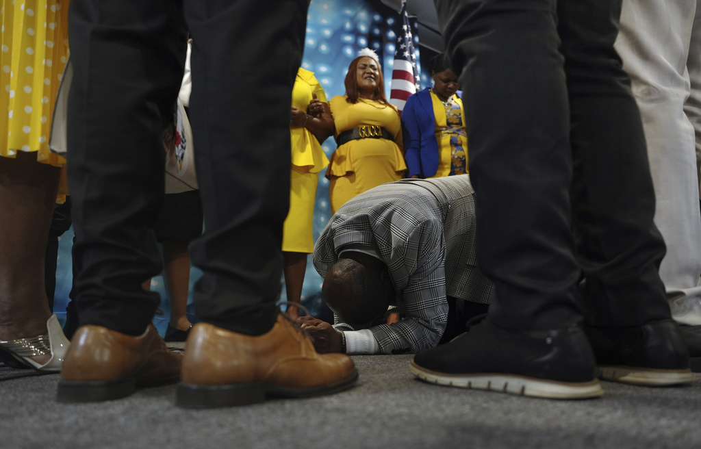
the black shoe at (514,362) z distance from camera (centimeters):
106.4
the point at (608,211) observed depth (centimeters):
121.4
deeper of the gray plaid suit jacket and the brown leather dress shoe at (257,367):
gray plaid suit jacket
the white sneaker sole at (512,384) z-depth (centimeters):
106.8
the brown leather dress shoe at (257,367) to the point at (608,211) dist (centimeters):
65.7
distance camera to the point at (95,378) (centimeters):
105.6
